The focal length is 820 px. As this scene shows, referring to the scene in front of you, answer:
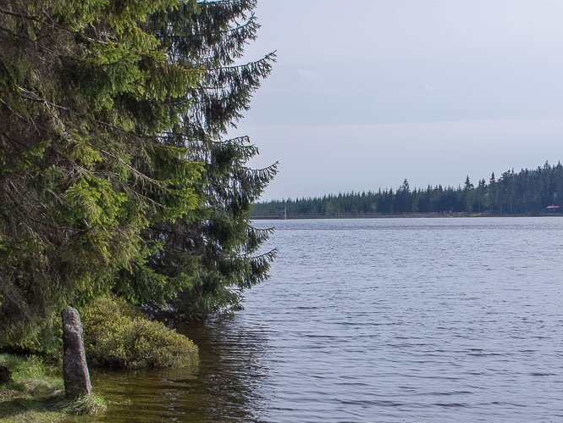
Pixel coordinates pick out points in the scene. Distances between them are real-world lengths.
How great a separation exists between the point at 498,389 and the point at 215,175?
1016 centimetres

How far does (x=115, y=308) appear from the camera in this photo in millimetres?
19361

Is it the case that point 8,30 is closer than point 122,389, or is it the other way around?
point 8,30

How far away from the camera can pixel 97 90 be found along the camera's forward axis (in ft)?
38.9

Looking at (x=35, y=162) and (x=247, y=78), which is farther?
(x=247, y=78)

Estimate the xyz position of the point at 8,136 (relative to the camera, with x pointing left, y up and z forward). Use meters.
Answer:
(3.94, 1.08, 12.52)

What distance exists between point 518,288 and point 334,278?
1196 cm

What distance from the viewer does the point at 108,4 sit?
1200 cm

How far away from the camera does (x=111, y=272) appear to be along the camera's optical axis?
12720 millimetres

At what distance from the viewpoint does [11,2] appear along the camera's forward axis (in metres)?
12.4

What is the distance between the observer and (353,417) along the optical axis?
13.8 m

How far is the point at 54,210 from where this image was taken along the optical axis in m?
11.7

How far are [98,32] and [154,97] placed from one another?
1.31m

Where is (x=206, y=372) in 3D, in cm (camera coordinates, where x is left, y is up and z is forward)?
(161, -348, 1778)

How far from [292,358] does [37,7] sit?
1097 centimetres

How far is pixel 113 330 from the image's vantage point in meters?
18.0

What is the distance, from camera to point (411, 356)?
20093 millimetres

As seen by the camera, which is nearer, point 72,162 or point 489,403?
point 72,162

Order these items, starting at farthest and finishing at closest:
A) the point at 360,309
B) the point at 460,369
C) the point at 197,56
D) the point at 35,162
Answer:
the point at 360,309 → the point at 197,56 → the point at 460,369 → the point at 35,162

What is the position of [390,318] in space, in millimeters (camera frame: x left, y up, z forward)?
(-3756, -3672, 27827)

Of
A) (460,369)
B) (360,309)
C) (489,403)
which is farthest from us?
(360,309)

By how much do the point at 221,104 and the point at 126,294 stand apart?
6388 mm

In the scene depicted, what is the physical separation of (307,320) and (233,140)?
7875 millimetres
